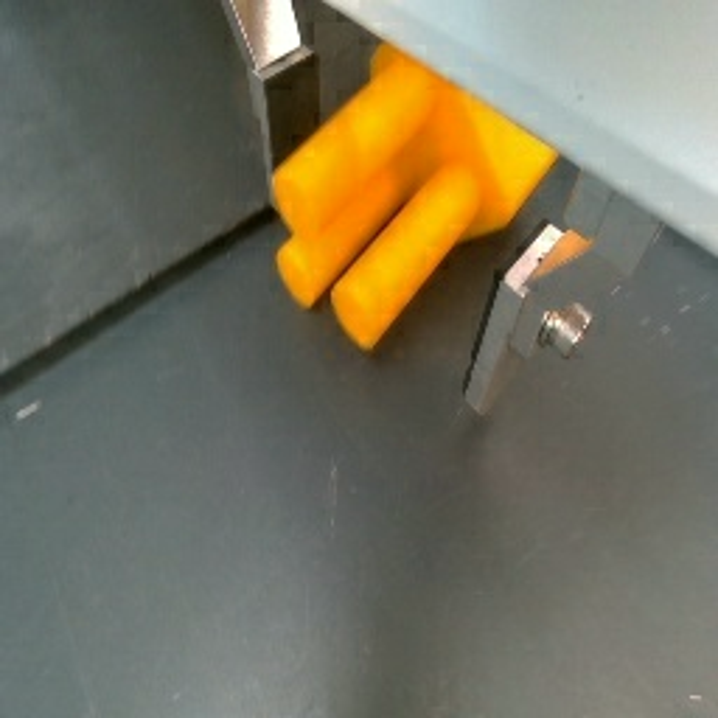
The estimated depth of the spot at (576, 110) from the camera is 6.5 cm.
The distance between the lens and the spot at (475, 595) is 11.8 cm.
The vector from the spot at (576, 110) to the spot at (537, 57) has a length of 0.9 cm.
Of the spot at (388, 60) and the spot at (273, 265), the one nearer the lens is the spot at (388, 60).
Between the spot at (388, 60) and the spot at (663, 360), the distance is 12.4 cm.
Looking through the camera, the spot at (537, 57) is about 6.7 cm away.
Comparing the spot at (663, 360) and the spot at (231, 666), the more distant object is the spot at (663, 360).
